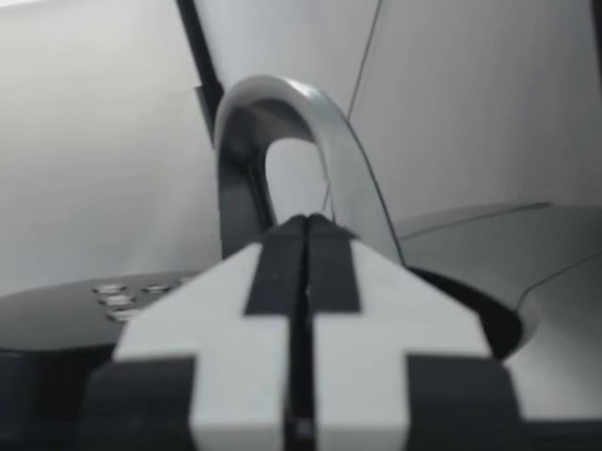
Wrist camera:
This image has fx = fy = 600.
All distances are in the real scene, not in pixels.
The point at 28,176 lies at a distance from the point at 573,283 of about 80.0 centimetres.
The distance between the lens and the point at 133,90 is 86.3 centimetres.
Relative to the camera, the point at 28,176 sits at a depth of 84.2 centimetres.
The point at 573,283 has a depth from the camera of 20.5 centimetres.
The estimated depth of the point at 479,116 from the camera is 40.2 centimetres.
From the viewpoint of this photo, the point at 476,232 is 26.9 centimetres away.
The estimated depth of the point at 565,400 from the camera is 15.5 centimetres.
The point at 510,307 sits 20.2 centimetres from the camera.
